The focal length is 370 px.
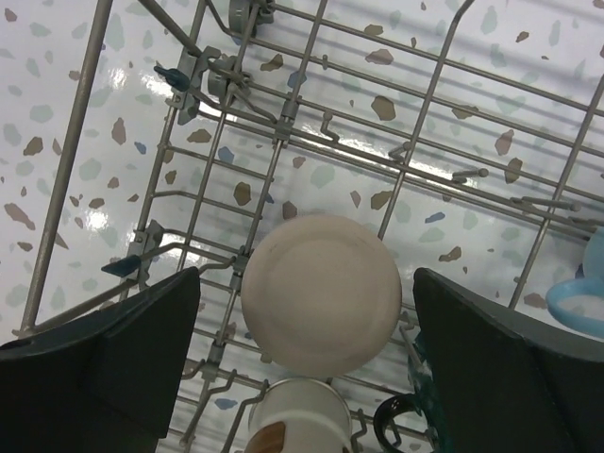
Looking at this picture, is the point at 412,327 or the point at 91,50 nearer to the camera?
the point at 91,50

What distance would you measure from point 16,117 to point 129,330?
0.309 meters

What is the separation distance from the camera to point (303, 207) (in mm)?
301

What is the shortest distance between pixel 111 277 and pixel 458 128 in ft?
1.018

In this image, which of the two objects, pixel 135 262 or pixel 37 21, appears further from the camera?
pixel 37 21

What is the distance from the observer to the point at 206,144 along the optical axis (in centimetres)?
29.7

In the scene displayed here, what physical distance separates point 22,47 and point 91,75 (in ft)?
0.746

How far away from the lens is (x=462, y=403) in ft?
0.332

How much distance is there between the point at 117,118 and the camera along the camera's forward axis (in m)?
0.297

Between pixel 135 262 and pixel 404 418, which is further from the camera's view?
pixel 404 418

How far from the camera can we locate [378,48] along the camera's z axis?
28.1 cm

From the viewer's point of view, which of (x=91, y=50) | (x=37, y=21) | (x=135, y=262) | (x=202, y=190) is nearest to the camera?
(x=91, y=50)

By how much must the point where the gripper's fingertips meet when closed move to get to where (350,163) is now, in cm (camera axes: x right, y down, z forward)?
(3.1, -6.8, 12.0)

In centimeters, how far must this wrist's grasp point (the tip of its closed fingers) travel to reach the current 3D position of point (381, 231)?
15.6

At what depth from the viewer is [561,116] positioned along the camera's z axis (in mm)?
283

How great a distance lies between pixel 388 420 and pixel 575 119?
10.51 inches

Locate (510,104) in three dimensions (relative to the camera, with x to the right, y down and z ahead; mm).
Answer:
(155, -99, 283)

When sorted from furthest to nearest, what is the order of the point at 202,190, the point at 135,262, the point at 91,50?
the point at 202,190 → the point at 135,262 → the point at 91,50

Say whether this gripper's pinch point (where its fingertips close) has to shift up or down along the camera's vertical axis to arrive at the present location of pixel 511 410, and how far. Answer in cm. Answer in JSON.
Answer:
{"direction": "down", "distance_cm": 1.9}

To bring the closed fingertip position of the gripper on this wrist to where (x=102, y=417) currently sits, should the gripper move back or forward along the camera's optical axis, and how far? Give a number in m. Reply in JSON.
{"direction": "back", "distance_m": 0.070}

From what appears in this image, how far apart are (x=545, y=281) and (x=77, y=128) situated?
334mm

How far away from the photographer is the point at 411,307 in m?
0.301

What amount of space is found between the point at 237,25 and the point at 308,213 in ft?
0.474

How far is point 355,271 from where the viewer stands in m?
0.137

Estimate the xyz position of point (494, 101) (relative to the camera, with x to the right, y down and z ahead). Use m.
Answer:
(0.142, -0.101, 0.283)

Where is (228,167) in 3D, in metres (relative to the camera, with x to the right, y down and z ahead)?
(-0.064, -0.052, 0.296)

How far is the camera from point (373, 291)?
5.40 inches
